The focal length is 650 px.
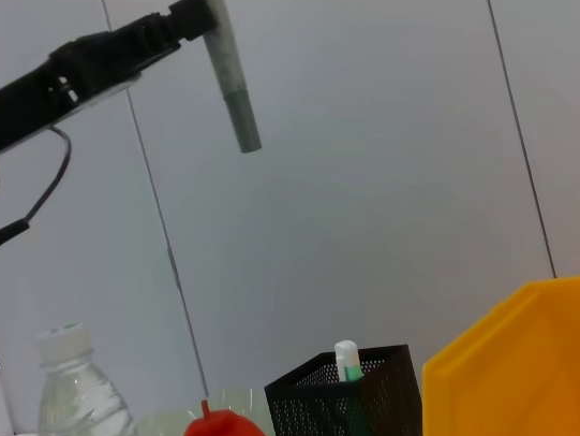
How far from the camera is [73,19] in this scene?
2.462ft

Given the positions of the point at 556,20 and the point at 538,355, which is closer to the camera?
the point at 538,355

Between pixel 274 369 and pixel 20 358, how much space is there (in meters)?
0.44

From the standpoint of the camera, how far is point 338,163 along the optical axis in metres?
0.59

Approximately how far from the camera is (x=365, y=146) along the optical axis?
0.58m

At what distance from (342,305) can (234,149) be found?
0.19 m

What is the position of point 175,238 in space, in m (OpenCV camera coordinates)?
(-0.127, 0.023, 0.724)

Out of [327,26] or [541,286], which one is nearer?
[541,286]

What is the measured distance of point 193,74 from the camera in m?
0.67

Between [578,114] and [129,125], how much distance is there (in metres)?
0.47

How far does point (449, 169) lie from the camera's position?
54.1 cm

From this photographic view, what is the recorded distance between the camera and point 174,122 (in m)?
0.69

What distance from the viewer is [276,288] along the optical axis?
0.66 m

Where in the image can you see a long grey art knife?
(226, 64)

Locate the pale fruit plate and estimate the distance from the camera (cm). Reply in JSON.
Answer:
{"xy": [174, 426], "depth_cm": 62.9}

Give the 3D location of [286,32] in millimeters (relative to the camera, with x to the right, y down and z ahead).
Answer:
(-3, -170, 601)

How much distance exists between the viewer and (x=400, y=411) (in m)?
0.40

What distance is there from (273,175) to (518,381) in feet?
1.05

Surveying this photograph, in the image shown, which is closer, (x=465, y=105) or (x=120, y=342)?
(x=465, y=105)
